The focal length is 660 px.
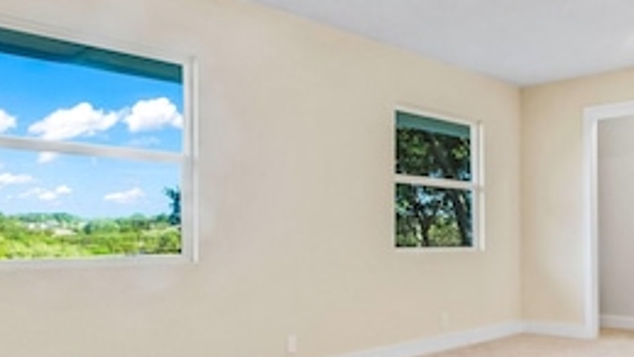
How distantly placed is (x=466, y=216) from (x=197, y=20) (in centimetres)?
310

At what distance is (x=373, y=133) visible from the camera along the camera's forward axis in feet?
17.1

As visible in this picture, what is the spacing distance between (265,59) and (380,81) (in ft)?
3.75

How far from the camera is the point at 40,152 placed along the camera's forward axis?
3.53 meters

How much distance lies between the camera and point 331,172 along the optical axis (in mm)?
4854

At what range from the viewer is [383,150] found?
527 cm

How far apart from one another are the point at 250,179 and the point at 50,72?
1.29 m

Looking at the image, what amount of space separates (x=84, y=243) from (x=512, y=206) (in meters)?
4.26

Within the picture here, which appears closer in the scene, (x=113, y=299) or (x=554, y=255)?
(x=113, y=299)

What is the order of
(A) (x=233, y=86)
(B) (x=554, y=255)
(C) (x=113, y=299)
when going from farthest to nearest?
1. (B) (x=554, y=255)
2. (A) (x=233, y=86)
3. (C) (x=113, y=299)

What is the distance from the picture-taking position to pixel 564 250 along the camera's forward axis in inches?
244

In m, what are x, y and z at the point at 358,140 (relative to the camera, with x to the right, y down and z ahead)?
(0.34, -0.27, 5.09)

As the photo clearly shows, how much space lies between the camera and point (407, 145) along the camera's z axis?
18.4ft

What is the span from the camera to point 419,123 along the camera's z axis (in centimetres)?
571

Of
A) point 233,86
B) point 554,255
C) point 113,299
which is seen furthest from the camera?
point 554,255

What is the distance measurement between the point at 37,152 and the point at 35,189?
0.18m

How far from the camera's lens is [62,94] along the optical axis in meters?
3.67

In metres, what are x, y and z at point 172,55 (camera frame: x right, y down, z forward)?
(-0.82, -0.69, 4.08)

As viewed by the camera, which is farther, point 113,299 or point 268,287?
point 268,287

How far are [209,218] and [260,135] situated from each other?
686mm

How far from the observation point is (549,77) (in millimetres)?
6228

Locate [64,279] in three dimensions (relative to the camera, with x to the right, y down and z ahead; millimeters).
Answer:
(-1282, 541, 3503)
